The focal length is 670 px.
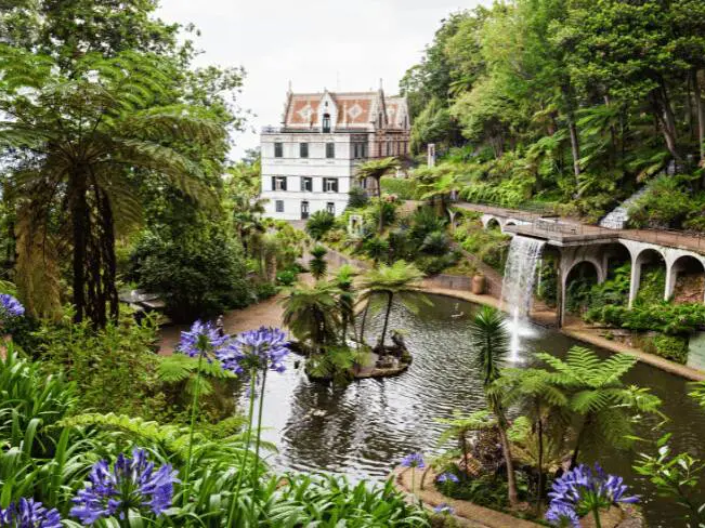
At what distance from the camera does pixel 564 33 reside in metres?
21.7

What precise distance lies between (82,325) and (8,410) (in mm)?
2082

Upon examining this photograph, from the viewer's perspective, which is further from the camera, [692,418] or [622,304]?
[622,304]

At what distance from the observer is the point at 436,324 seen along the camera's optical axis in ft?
63.9

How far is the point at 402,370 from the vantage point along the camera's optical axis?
14.9 metres

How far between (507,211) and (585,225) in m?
4.09

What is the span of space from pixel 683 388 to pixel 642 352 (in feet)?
7.83

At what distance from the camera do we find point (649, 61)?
19.0 meters

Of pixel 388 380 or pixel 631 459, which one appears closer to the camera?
pixel 631 459

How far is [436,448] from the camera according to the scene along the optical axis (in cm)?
1072

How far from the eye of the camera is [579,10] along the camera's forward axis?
22.3 meters

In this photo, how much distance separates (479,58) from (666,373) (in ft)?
85.3

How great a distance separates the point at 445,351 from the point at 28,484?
1367 centimetres

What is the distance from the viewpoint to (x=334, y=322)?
1439 centimetres

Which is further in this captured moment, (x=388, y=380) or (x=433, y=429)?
(x=388, y=380)

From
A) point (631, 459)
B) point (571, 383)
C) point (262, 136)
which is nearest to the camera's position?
point (571, 383)

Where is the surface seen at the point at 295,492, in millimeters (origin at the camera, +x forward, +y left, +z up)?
(4637, 398, -1588)

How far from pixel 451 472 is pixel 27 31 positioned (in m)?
12.3

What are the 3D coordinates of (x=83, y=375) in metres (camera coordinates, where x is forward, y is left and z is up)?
(6.44, 2.59, -1.08)

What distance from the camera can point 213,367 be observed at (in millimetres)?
7720

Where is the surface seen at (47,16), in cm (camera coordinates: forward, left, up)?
(1463, 668, 541)

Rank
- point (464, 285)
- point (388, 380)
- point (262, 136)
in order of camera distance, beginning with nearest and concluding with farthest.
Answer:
point (388, 380)
point (464, 285)
point (262, 136)

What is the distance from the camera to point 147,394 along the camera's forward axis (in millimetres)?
8330
